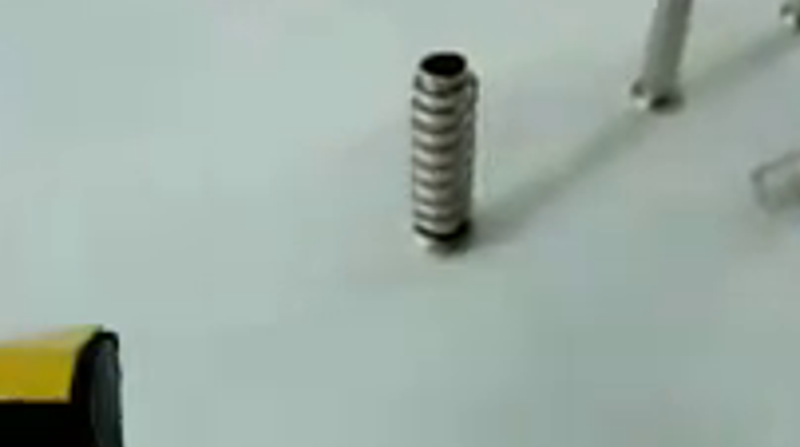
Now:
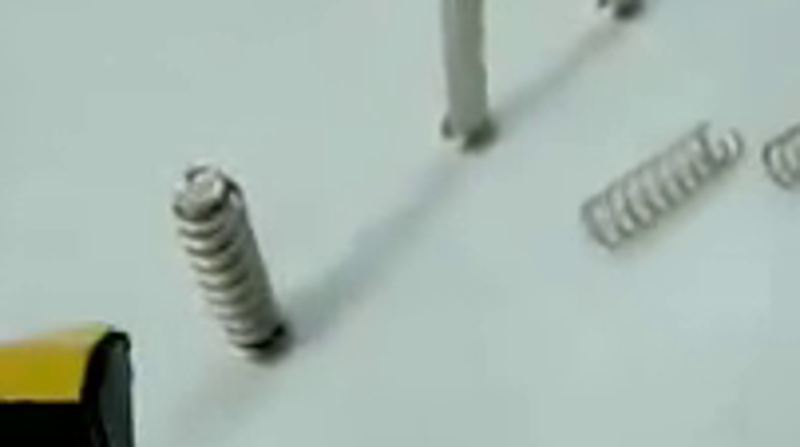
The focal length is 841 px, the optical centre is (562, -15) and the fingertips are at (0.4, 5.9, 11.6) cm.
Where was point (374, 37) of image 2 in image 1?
[574, 3]
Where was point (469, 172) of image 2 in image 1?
[651, 129]
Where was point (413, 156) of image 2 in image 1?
[602, 107]
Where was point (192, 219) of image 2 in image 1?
[428, 94]
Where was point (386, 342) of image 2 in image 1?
[559, 258]
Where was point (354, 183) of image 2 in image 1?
[544, 122]
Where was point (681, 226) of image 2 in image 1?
out of view
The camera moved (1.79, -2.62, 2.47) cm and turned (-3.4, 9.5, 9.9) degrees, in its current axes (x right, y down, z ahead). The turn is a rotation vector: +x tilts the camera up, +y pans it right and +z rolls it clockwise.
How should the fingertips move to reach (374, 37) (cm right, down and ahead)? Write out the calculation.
Same point in image 1: (574, 3)
Lens distortion: small
With the camera's turn undone = (574, 3) rotated by (3.4, -9.5, -9.9) degrees = (433, -37)
Disparity in y = -37 - 37 = -74 px
Pixels from centre = -37 - (-15) = -22 px
Depth = (focal length * move down - pixels from centre * move ahead) / disparity = (841 * (-2.62) - (-22) * 2.47) / (-74) = (-2203.42 - (-54.34)) / (-74) = -2149.08 / (-74) = 29.0 cm
Right of the camera = (x - centre x) * depth / focal length = (374 - 562) * 29.0 / 841 = -6.5 cm
Down from the camera = (y - centre y) * depth / focal length = (37 - (-15)) * 29.0 / 841 = 1.8 cm
Offset = (right, down, depth) - fingertips = (-6.5, 1.8, 29.0) - (0.4, 5.9, 11.6) = (-6.9, -4.1, 17.4) cm
Between the fingers? no
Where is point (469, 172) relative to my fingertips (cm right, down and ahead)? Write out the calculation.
Same point in image 1: (651, 129)
Lens distortion: small
With the camera's turn undone = (651, 129) rotated by (3.4, -9.5, -9.9) degrees = (531, 72)
Disparity in y = 72 - 172 = -100 px
Pixels from centre = 72 - (-15) = 87 px
Depth = (focal length * move down - pixels from centre * move ahead) / disparity = (841 * (-2.62) - 87 * 2.47) / (-100) = (-2203.42 - 214.89) / (-100) = -2418.31 / (-100) = 24.2 cm
Right of the camera = (x - centre x) * depth / focal length = (469 - 562) * 24.2 / 841 = -2.7 cm
Down from the camera = (y - centre y) * depth / focal length = (172 - (-15)) * 24.2 / 841 = 5.4 cm
Offset = (right, down, depth) - fingertips = (-2.7, 5.4, 24.2) - (0.4, 5.9, 11.6) = (-3.1, -0.5, 12.6) cm
Between the fingers? no
